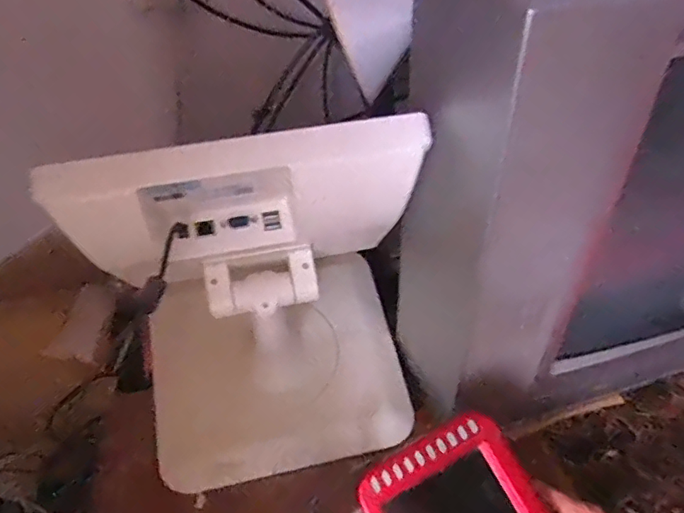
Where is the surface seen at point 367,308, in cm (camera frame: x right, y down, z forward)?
(3.1, 6.4, 66.0)

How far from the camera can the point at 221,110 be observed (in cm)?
70.0

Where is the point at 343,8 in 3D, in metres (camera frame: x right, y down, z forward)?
(0.001, -0.202, 0.442)

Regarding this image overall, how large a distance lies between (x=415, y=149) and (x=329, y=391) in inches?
12.64

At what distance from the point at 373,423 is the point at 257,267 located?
0.232m

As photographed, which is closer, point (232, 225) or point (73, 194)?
point (73, 194)

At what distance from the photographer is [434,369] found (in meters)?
0.634

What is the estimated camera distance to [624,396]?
62.9 centimetres

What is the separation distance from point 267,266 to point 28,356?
1.707 ft

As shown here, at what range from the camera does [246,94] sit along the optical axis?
0.687 metres

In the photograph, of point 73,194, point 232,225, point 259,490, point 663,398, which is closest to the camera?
point 73,194

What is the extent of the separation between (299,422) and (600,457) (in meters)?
0.332

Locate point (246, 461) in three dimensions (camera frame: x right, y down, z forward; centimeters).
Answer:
(-10.2, 22.0, 57.2)

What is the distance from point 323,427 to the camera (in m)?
0.588

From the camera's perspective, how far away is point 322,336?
0.633 metres

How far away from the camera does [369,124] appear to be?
0.383m

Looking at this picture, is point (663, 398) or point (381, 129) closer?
point (381, 129)

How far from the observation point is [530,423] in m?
0.611

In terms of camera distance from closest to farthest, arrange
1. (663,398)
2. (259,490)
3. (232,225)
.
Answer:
(232,225), (259,490), (663,398)

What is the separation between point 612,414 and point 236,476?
430mm

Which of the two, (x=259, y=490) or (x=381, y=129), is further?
(x=259, y=490)

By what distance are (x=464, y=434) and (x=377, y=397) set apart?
204 mm

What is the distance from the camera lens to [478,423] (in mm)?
416
